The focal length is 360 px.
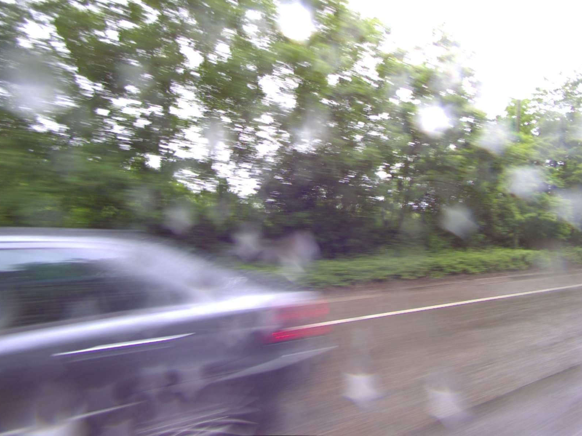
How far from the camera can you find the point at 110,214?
23.9ft

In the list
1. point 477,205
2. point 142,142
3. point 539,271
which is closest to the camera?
point 142,142

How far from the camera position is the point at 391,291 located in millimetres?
7404

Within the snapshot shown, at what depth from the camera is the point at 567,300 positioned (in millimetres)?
7144

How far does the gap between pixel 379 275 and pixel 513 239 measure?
25.9 ft

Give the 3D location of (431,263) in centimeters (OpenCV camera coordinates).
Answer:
(350, 109, 900)

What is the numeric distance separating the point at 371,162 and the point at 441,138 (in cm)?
316

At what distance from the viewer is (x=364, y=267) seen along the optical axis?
787 centimetres

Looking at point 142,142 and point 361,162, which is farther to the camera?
point 142,142

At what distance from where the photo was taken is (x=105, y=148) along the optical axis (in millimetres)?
6332

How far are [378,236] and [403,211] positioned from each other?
3058 millimetres

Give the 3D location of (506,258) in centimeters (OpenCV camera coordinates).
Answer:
(642, 117, 1078)

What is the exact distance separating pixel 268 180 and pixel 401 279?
372 cm

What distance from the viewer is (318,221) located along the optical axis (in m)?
8.31

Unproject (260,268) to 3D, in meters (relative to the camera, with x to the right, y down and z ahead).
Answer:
(-0.21, 0.34, 2.50)

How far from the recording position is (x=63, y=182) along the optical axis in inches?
209

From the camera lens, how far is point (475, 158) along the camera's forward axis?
10.1m

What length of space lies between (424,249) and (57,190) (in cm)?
890

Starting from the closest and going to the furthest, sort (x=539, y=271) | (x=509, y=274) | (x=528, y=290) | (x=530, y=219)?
1. (x=528, y=290)
2. (x=509, y=274)
3. (x=539, y=271)
4. (x=530, y=219)

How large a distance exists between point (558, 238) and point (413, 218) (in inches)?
283

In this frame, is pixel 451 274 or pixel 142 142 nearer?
pixel 142 142

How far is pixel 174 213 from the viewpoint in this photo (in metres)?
7.58

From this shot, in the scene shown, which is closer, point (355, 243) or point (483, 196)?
point (355, 243)
